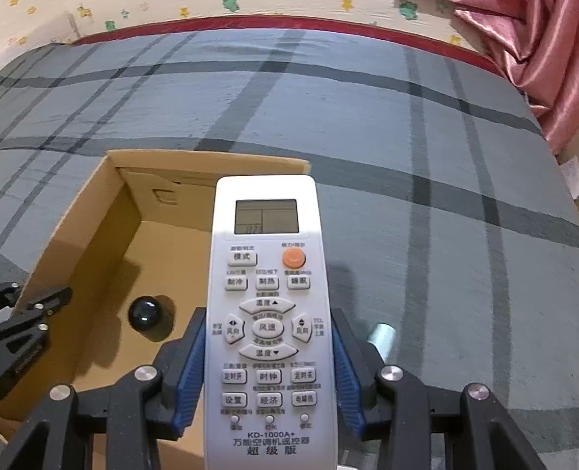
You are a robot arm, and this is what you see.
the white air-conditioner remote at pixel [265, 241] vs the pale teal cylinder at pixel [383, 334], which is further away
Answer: pale teal cylinder
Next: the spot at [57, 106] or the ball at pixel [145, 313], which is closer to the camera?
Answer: ball at pixel [145, 313]
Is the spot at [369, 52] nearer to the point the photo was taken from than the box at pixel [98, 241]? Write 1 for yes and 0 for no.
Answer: 0
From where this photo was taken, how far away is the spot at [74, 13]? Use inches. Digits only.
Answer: 38.6
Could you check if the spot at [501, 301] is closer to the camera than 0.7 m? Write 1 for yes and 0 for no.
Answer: 1
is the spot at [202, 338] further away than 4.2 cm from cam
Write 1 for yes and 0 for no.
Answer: 1
